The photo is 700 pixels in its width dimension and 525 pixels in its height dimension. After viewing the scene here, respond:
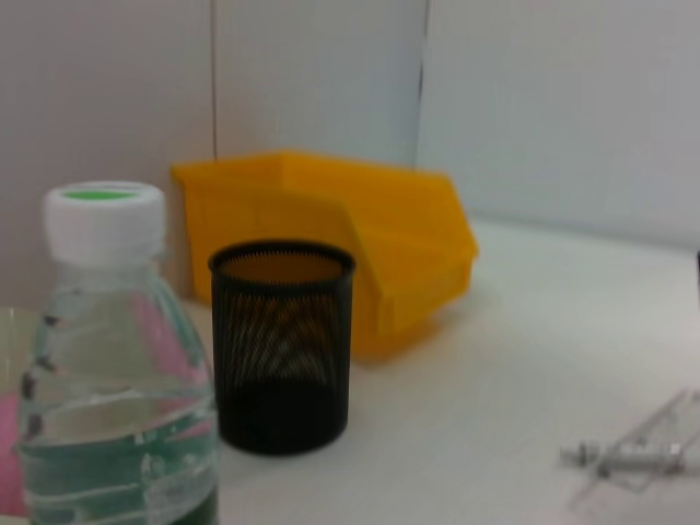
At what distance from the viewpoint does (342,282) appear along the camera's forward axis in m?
0.349

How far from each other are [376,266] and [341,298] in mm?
233

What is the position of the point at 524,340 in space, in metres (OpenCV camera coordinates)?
(0.141, 0.059, 0.520)

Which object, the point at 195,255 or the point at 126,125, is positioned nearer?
the point at 126,125

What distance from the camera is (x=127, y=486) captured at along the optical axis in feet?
0.638

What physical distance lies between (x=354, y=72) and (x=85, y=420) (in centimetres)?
60.8

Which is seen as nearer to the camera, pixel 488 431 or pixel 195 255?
pixel 488 431

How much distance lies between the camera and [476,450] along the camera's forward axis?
376mm

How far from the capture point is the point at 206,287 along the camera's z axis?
562mm

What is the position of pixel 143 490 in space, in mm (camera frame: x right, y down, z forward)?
(-58, 66, 197)

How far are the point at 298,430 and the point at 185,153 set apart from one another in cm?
27.8

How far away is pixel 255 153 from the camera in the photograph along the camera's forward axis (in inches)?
24.47

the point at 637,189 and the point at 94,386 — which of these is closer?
the point at 94,386

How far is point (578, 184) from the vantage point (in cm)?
80.8

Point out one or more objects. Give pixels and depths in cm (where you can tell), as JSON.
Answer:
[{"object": "yellow bin", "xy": [361, 230]}, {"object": "bottle", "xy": [111, 373], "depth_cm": 19.3}, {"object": "pen holder", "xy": [282, 345], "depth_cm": 34.7}, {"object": "ruler", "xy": [634, 453], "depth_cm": 37.0}]

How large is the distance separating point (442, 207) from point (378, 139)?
0.297 metres

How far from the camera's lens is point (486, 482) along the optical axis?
1.146ft

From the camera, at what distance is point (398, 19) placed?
2.597ft
